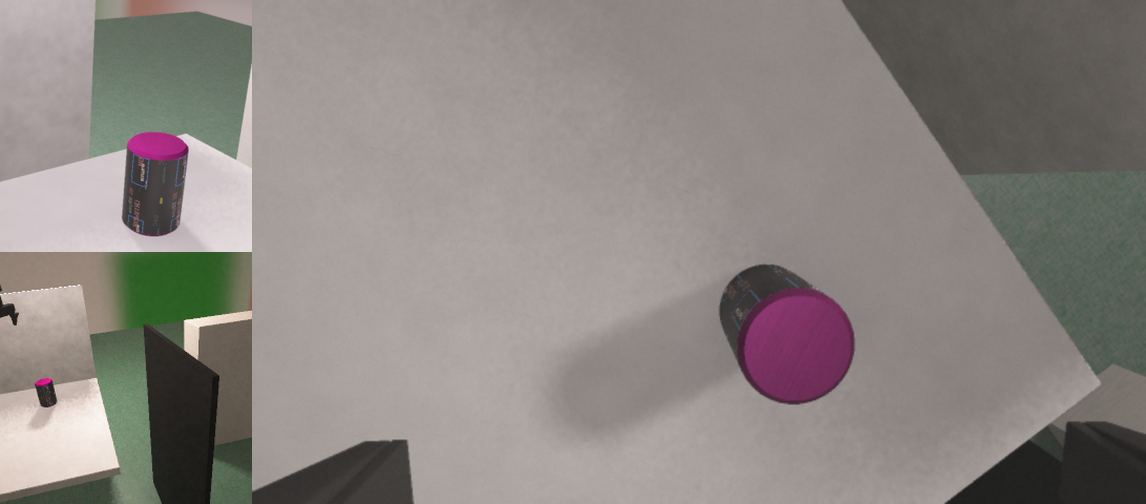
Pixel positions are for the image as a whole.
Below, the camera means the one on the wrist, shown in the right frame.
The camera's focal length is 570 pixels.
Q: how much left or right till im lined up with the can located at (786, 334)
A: Right 0.055 metres.
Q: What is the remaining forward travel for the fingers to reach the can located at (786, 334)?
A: 0.245 metres.
